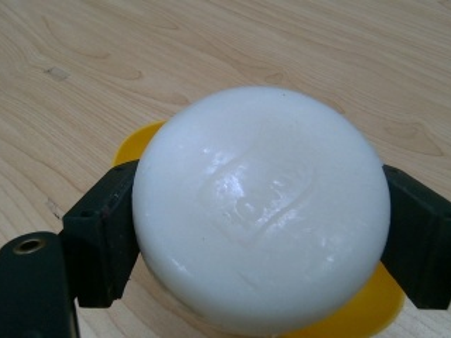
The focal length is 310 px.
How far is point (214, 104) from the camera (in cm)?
8.5
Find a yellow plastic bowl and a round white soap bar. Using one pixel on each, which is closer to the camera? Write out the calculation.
Yellow plastic bowl: pixel (368, 313), depth ~ 10.4 cm
Round white soap bar: pixel (261, 190), depth ~ 7.3 cm
Comparison: 7.3 < 10.4
Answer: round white soap bar
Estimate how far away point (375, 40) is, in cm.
25.5
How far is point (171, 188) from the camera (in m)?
0.075
